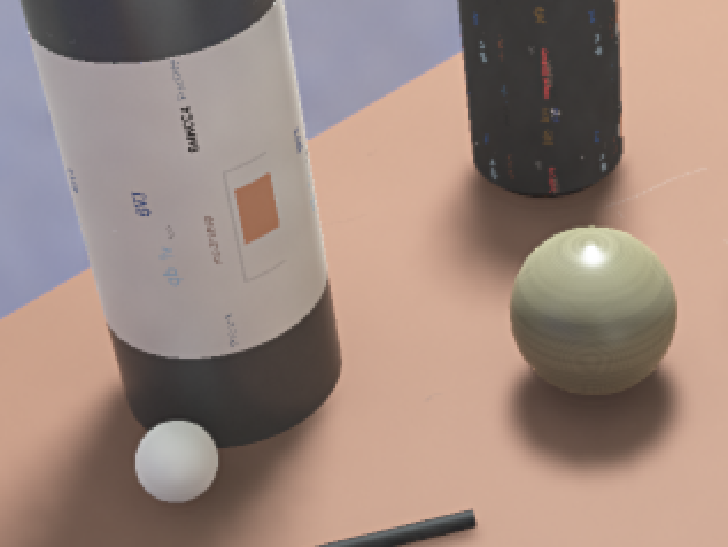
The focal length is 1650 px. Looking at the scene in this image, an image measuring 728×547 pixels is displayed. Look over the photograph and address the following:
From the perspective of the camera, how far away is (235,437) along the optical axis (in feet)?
1.847

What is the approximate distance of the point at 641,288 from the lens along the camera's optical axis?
20.83 inches

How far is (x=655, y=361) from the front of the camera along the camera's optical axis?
0.541 meters

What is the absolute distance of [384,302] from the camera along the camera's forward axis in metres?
0.617

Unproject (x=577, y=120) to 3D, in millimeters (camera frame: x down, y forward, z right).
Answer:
(-59, 629, 82)

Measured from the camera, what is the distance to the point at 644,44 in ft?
2.436

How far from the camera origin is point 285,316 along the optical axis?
1.784 feet

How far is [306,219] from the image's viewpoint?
1.767 feet

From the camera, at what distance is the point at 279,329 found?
54.4 centimetres

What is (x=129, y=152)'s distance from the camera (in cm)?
49.4
